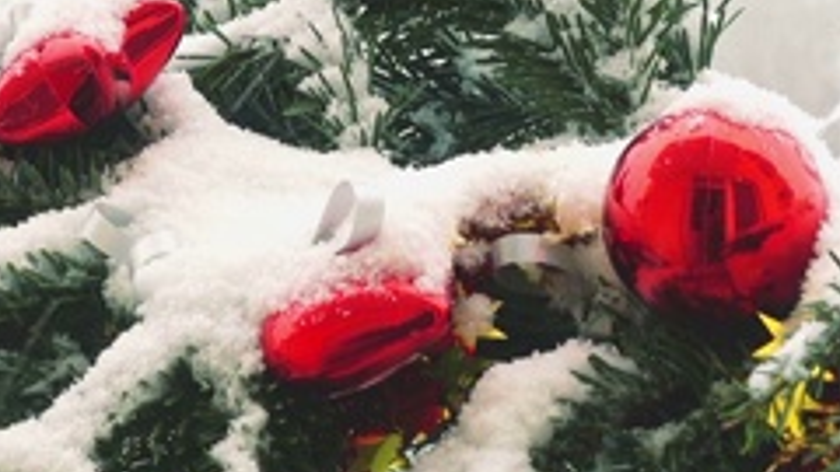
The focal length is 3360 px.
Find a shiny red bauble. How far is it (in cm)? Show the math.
Pixel: (715, 215)
Edge pixels: (607, 197), (817, 232)
Span in the image = sqrt((817 - 607)^2 + (232 - 197)^2) = 213 px
Physical span: about 6.0 cm
Depth = focal length * physical span / span in the image = 3360 * 6.0 / 213 = 94.6 cm
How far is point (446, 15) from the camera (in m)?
1.13
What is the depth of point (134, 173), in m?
1.06
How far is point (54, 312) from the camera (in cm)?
100.3
